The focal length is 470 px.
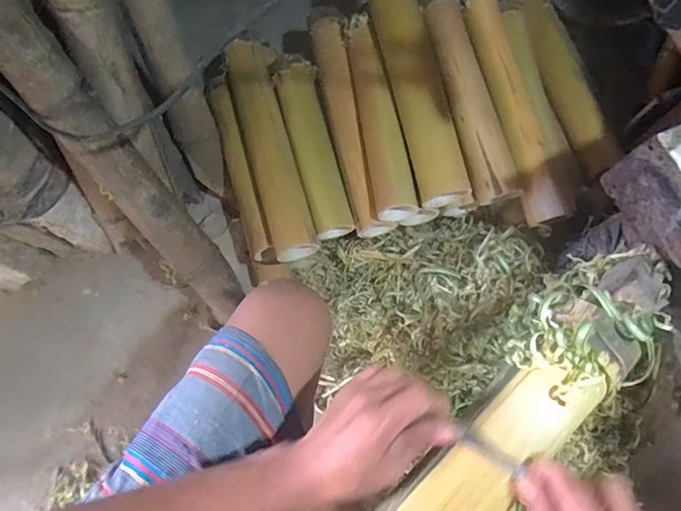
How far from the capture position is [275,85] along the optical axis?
0.837m

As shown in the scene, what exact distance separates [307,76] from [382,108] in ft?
0.529

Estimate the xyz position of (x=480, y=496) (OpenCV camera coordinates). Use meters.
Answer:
(0.108, 0.187, 0.358)

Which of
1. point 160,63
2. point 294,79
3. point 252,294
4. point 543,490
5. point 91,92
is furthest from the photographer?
point 294,79

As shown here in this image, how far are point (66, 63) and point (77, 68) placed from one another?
14 millimetres

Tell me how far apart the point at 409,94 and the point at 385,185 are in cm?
15.2

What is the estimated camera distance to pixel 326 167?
2.705 feet

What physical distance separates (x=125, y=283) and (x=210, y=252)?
24.1 cm

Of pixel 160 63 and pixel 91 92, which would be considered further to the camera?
pixel 160 63

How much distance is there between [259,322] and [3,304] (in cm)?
62.5

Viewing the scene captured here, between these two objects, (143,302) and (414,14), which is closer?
(414,14)

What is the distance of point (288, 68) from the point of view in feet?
2.740

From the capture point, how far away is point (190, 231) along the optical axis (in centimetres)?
74.4

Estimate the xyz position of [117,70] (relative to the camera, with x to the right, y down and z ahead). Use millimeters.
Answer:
(-309, -258, 658)

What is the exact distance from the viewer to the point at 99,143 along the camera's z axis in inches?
24.36

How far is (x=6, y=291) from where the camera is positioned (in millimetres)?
847

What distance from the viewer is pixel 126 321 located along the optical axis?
2.950 ft

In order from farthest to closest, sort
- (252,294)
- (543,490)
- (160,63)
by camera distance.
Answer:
1. (160,63)
2. (252,294)
3. (543,490)

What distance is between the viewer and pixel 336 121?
834 millimetres

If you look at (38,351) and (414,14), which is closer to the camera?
(414,14)

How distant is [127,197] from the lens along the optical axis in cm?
68.3

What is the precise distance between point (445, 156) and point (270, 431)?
19.55 inches

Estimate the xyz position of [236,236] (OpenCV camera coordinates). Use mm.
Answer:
(-206, -38, 934)
